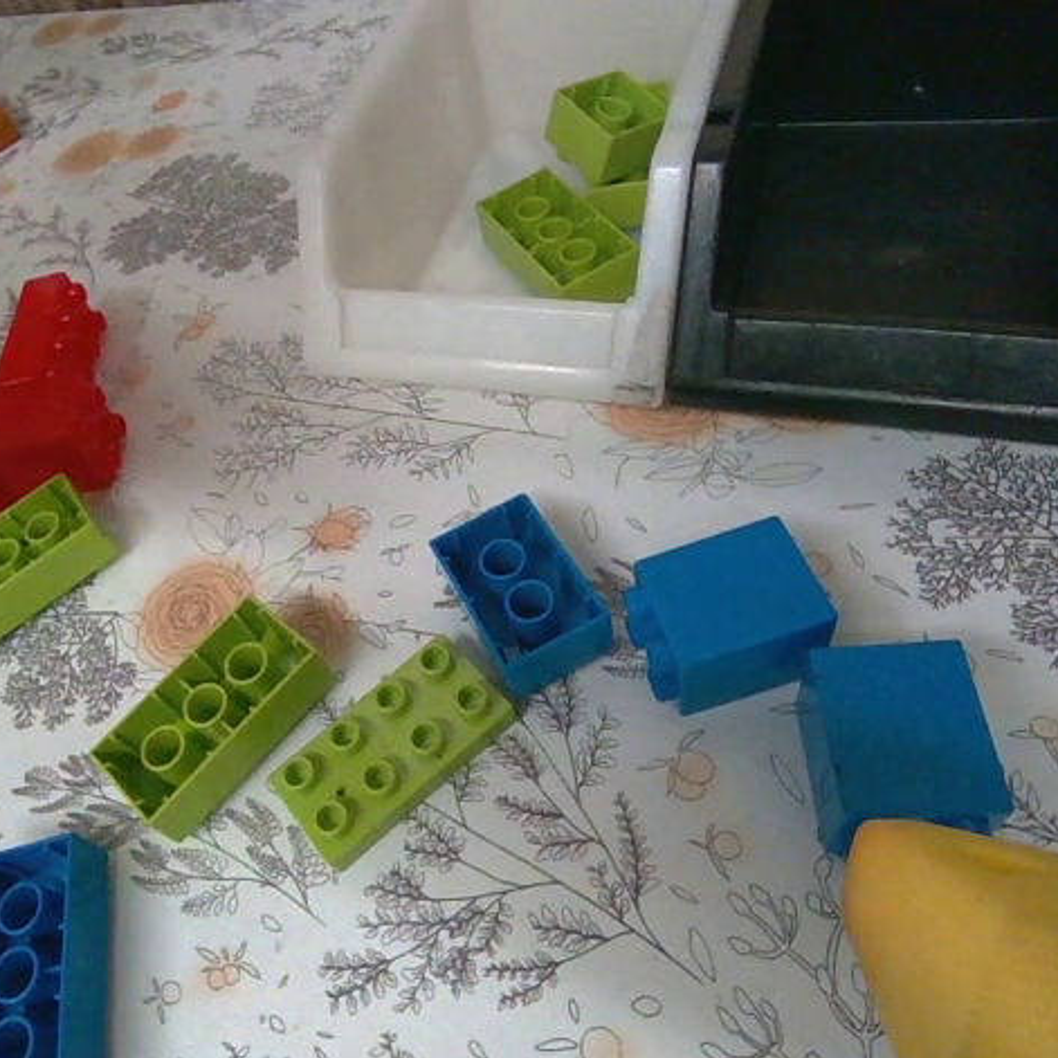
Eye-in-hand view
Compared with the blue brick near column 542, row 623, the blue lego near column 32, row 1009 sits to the left in the photo.
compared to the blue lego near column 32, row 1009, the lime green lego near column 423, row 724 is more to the right in this shot.
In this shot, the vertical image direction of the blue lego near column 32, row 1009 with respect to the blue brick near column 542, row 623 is down.
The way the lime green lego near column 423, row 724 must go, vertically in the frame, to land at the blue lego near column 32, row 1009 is down.
